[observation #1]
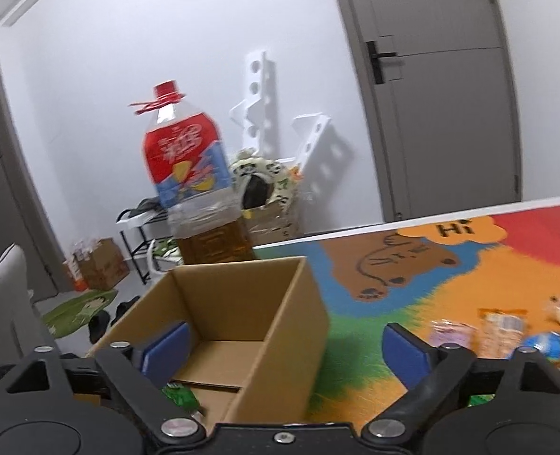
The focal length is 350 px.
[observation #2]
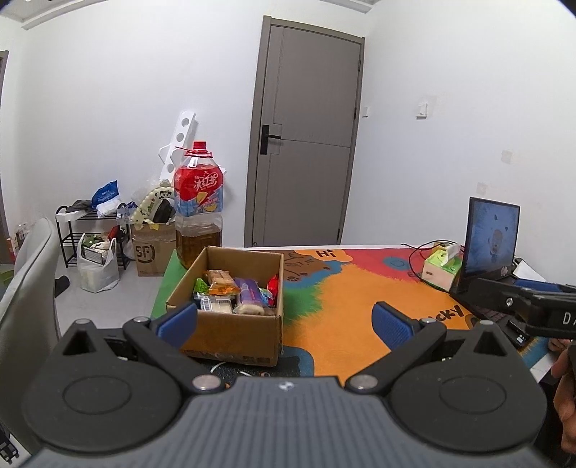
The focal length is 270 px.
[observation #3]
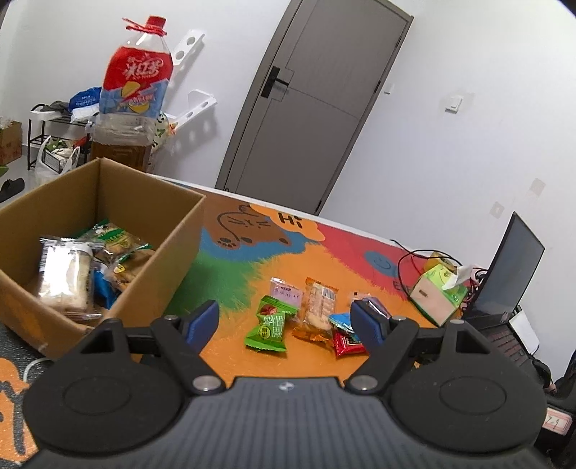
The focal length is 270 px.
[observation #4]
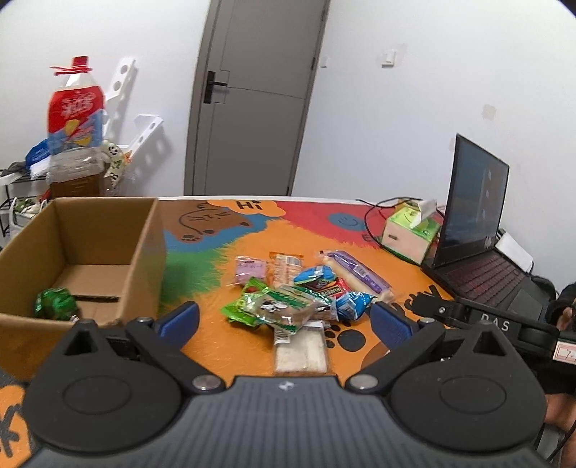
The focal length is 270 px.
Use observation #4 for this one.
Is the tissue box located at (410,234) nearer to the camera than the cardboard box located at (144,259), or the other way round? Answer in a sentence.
Of the cardboard box located at (144,259) and the tissue box located at (410,234), the lower depth value goes to the cardboard box.

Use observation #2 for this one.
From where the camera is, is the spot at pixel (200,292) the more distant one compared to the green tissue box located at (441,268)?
no

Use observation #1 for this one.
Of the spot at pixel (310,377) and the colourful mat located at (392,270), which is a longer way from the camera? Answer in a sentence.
When the spot at pixel (310,377) and the colourful mat located at (392,270) are compared by camera distance, the farther is the colourful mat located at (392,270).

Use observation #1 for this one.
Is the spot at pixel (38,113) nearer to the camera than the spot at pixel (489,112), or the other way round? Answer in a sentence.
Comparing the spot at pixel (489,112) and the spot at pixel (38,113), the smaller distance from the camera belongs to the spot at pixel (489,112).

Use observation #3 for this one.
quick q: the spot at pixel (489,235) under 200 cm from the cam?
yes

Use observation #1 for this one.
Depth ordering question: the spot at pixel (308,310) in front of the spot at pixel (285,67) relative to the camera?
yes

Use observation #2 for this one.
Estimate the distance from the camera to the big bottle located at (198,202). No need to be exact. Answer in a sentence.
The distance between the lens and the big bottle located at (198,202) is 55 cm.

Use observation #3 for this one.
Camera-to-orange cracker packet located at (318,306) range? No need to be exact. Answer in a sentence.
From the lens, the orange cracker packet located at (318,306) is about 32 cm away.

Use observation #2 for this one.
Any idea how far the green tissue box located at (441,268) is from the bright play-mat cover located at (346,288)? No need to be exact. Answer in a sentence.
The green tissue box located at (441,268) and the bright play-mat cover located at (346,288) are 26 cm apart.

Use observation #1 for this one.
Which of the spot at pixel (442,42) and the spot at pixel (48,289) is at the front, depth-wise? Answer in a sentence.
Of the spot at pixel (442,42) and the spot at pixel (48,289), nearest the camera position is the spot at pixel (442,42).

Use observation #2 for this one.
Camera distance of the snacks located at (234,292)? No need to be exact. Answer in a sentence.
The image puts the snacks located at (234,292) at a depth of 41 cm.

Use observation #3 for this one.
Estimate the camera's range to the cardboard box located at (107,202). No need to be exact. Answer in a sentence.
Looking through the camera, the cardboard box located at (107,202) is about 28 cm away.

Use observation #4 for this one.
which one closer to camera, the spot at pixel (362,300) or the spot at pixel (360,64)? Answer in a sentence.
Between the spot at pixel (360,64) and the spot at pixel (362,300), the nearer to the camera turns out to be the spot at pixel (362,300).

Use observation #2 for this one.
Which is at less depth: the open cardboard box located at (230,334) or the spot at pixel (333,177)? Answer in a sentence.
Of the open cardboard box located at (230,334) and the spot at pixel (333,177), the shallower in depth is the open cardboard box located at (230,334).

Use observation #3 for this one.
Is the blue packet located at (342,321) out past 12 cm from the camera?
yes

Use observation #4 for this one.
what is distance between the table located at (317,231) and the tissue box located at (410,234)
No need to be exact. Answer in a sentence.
The distance of the table located at (317,231) from the tissue box located at (410,234) is about 18 cm.

